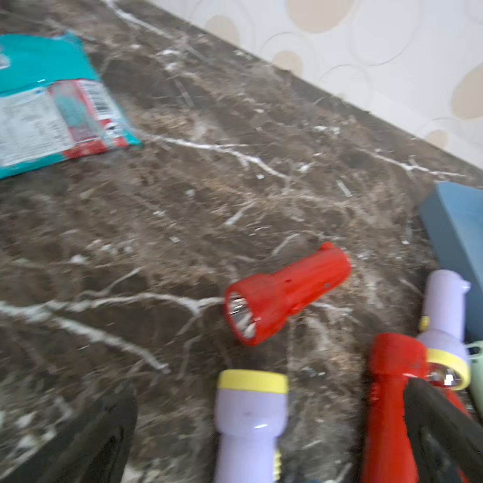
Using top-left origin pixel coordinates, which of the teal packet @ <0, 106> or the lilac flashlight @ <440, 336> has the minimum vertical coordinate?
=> the teal packet
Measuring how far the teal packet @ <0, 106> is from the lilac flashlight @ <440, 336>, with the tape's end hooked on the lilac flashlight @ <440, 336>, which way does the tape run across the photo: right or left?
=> left
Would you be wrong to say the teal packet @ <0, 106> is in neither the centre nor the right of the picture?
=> no
